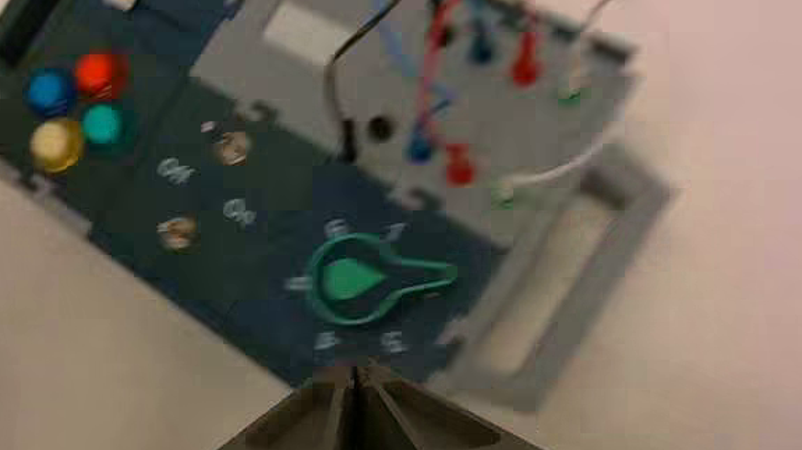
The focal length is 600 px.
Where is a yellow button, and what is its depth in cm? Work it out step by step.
Location: (59, 141)
Endpoints: (31, 152), (82, 139)
Size in pixels = sqrt((82 - 31)^2 + (152 - 139)^2) = 53 px
True size ≈ 3.2 cm
Depth = focal length * true size / size in pixels = 600 * 3.2 / 53 = 36.2 cm
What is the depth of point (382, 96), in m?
0.303
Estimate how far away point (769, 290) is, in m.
0.318
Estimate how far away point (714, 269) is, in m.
0.327
